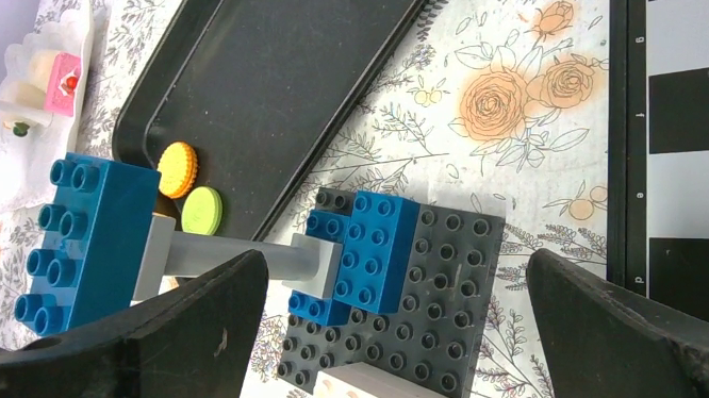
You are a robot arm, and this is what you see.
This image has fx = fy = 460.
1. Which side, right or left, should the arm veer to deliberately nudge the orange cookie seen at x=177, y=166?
left
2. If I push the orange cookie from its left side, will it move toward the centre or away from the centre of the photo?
toward the centre
